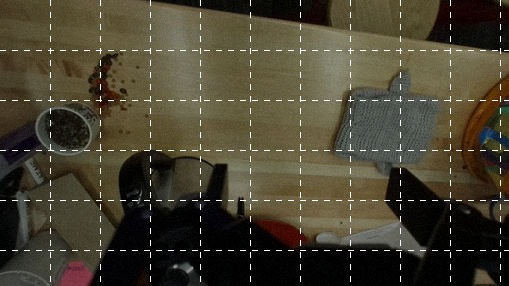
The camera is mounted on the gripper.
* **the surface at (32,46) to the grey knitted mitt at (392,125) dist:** 25.2 in
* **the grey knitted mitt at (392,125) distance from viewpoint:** 22.7 in
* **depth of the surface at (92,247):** 22.7 in
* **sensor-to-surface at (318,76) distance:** 21.3 in
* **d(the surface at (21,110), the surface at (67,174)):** 5.1 in
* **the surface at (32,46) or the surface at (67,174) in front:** the surface at (32,46)
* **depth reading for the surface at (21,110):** 19.4 in
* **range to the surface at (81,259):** 22.9 in
